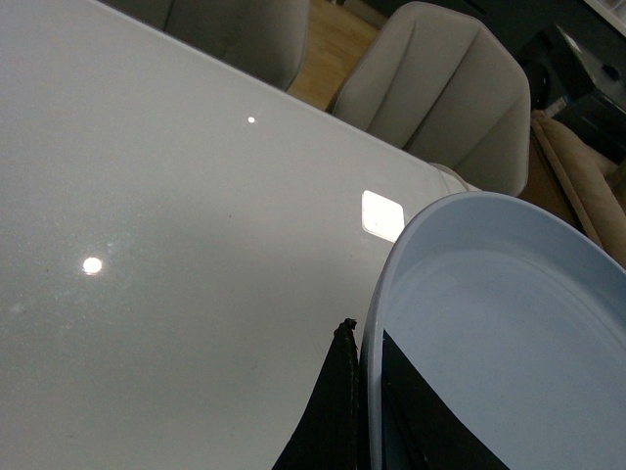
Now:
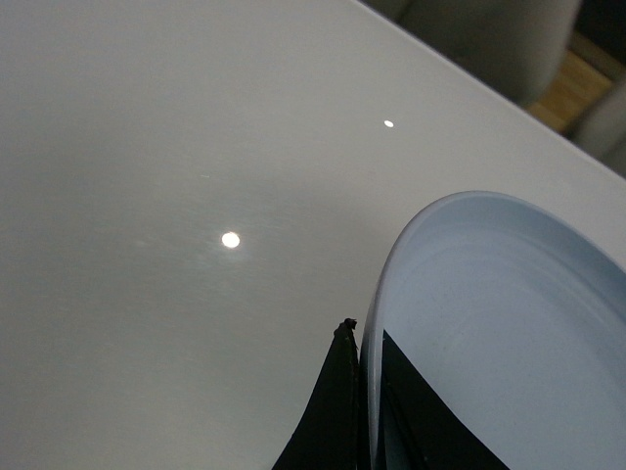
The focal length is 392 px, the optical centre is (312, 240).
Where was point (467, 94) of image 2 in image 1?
[219, 77]
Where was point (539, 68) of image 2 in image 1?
[290, 49]
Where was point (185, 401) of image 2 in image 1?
out of view
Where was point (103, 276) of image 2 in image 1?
out of view
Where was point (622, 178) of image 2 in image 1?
[371, 136]
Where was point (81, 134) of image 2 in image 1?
out of view
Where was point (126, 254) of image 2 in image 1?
out of view
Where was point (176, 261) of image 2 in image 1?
out of view
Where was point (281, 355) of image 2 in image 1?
out of view
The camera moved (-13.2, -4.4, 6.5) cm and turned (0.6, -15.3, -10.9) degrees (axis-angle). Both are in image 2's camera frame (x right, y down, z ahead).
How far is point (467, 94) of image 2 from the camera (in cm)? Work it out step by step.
Same point in image 1: (219, 77)
Lens distortion: small
Without the rotation = (219, 77) rotated by (-0.6, 15.3, 10.9) degrees = (356, 80)
Parallax in x = 356 - 467 = -111 px
Pixels from centre = 356 - 312 = 44 px
Depth = (focal length * move right - pixels from centre * move ahead) / parallax = (392 * (-13.2) - 44 * 6.5) / (-111) = (-5174.4 - 286) / (-111) = -5460.4 / (-111) = 49.2 cm
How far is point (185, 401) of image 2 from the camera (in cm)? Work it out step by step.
Same point in image 1: out of view, so can't triangulate
Depth by eye ≈ 22.0 cm
